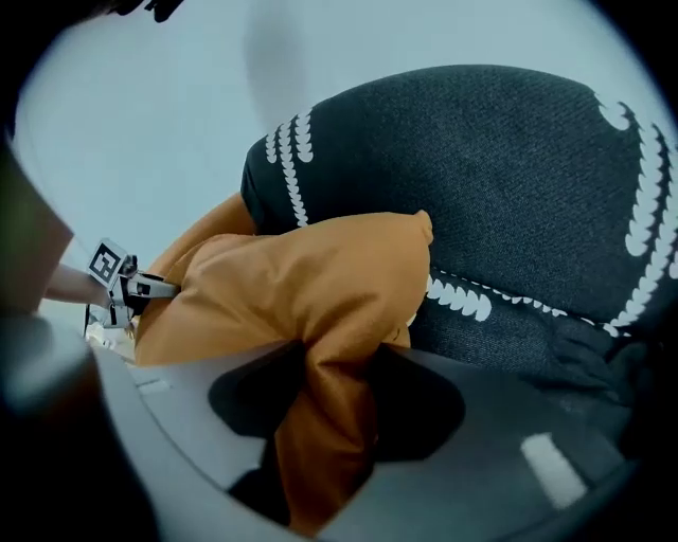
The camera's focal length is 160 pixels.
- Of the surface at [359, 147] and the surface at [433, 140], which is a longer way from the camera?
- the surface at [359, 147]
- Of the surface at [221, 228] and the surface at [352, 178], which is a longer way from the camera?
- the surface at [221, 228]
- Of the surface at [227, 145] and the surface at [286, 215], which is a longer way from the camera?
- the surface at [227, 145]
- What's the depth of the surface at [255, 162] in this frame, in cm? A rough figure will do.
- about 39 cm
